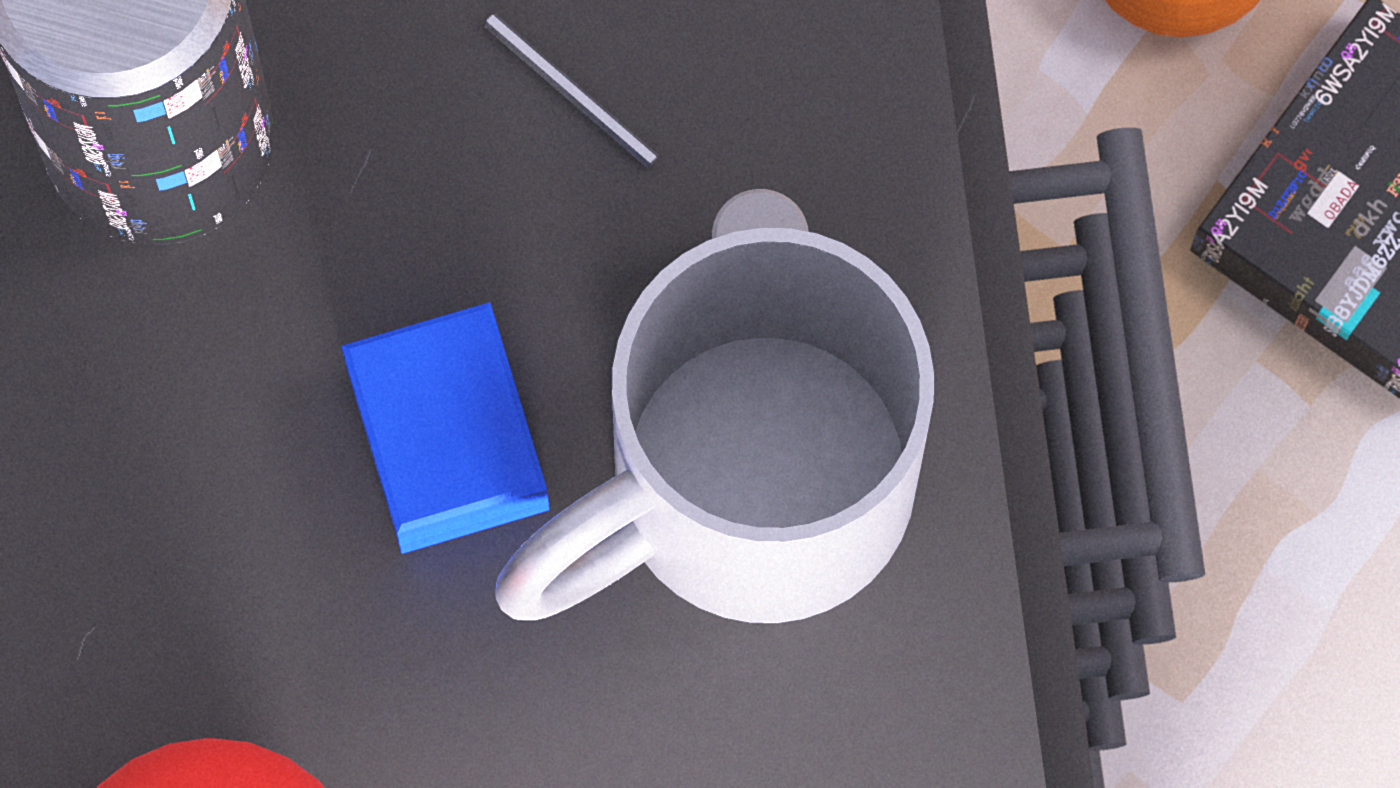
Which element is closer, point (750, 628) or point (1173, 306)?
point (750, 628)

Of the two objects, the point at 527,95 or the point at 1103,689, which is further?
the point at 1103,689

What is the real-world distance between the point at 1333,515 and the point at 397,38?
494mm

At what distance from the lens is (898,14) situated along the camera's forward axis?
1383 mm

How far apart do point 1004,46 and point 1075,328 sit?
0.838 ft

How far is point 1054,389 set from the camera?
1.657 m

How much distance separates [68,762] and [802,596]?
16.9 cm

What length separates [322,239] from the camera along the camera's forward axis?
4.497 feet

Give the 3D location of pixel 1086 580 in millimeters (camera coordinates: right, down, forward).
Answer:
(106, 51, 1645)

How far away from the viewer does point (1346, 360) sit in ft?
5.887

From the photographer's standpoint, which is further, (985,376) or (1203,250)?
(1203,250)

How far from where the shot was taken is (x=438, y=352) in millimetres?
1338

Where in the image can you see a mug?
(749,434)

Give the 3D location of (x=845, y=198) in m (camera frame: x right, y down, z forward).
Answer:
(0.033, -0.045, 1.374)

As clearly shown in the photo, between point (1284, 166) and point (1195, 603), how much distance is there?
0.433ft

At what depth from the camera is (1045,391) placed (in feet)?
5.440

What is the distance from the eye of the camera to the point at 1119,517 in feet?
4.873

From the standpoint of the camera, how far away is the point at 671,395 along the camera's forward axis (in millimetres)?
1359
